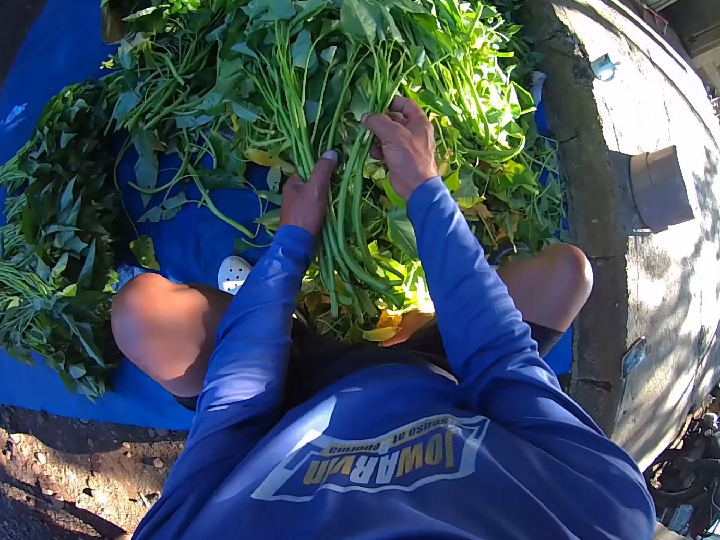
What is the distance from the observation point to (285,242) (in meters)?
0.406

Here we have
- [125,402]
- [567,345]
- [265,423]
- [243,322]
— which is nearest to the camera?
[265,423]

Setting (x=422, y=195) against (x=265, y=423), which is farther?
(x=422, y=195)

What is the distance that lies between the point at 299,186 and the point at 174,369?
0.294 m

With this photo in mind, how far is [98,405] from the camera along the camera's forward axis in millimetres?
629

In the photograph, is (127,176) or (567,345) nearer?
(127,176)

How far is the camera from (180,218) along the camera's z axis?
72.8cm

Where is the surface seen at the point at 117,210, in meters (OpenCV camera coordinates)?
(-0.624, -0.159, 0.647)

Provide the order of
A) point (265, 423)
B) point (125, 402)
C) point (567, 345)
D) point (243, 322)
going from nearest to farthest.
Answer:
point (265, 423)
point (243, 322)
point (125, 402)
point (567, 345)

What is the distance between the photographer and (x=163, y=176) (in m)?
0.715

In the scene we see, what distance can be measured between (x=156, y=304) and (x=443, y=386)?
360 mm

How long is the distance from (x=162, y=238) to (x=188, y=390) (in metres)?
0.519

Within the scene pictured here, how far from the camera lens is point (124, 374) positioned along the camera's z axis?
2.077ft

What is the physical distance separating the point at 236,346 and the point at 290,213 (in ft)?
0.606

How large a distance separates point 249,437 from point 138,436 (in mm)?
718

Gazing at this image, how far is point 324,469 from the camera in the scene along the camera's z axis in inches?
9.46

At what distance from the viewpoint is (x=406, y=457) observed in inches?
9.48

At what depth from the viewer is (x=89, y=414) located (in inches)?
25.12

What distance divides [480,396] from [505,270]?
0.309 metres

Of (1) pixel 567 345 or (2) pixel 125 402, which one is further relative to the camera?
(1) pixel 567 345

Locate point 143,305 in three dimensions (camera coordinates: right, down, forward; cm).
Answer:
(-25.5, 4.1, 31.6)

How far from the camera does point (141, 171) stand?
68.4 cm

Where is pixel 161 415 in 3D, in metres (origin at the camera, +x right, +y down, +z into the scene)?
(-0.539, 0.398, 0.688)
